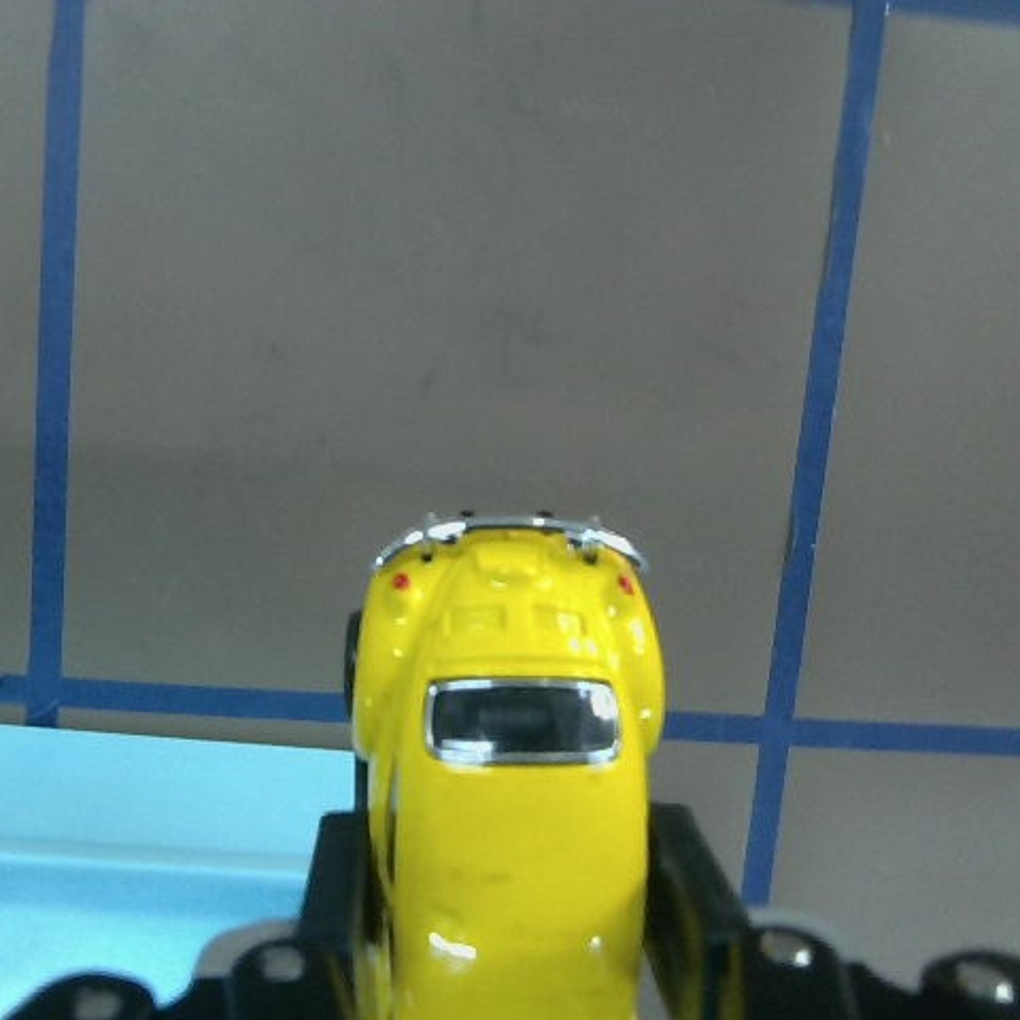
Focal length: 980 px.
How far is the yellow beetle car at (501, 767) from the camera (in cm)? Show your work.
Physical span ≈ 4.2 cm
Edge pixels: (366, 767), (644, 767)
Apparent span = 644 − 366 = 278 px
Depth = focal length × physical span ÷ apparent span = 980 × 4.2 ÷ 278 = 14.8 cm
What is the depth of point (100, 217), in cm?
29.8
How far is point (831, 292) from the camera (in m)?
0.311
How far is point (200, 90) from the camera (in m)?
0.295
